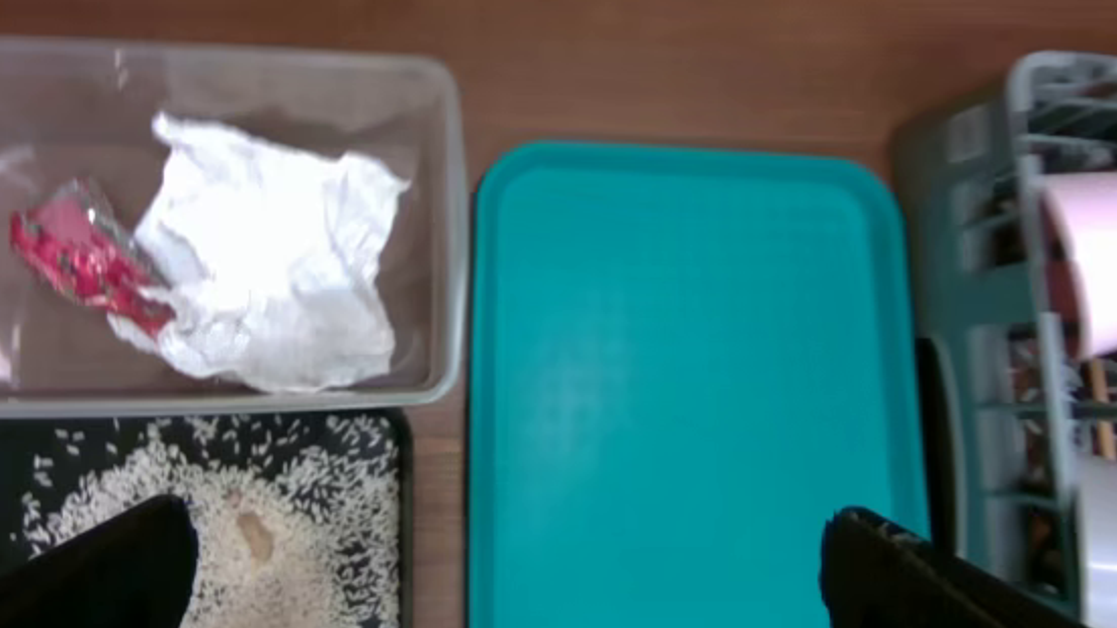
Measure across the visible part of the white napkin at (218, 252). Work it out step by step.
Actual span ~ 15.0 cm
Endpoints: (134, 234), (373, 286)
Span in pixels = sqrt((373 - 134)**2 + (286 - 234)**2) = 245 px
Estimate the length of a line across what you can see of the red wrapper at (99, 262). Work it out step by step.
Actual span ~ 4.8 cm
Endpoints: (59, 292), (130, 241)
Span in pixels = sqrt((130 - 59)**2 + (292 - 241)**2) = 87 px
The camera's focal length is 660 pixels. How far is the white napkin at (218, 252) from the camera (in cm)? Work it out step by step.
Distance from the camera = focal length * actual span / span in pixels = 660 * 15.0 / 245 = 40.4 cm
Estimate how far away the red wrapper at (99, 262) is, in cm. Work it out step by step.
Distance from the camera = focal length * actual span / span in pixels = 660 * 4.8 / 87 = 36.4 cm
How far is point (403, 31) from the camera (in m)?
0.465
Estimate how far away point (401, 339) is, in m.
0.426
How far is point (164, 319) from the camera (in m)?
0.380
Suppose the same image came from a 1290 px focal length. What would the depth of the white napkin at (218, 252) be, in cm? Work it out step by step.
Distance from the camera = focal length * actual span / span in pixels = 1290 * 15.0 / 245 = 79.0 cm
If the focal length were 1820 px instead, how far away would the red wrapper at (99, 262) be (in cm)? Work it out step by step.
Distance from the camera = focal length * actual span / span in pixels = 1820 * 4.8 / 87 = 100.4 cm
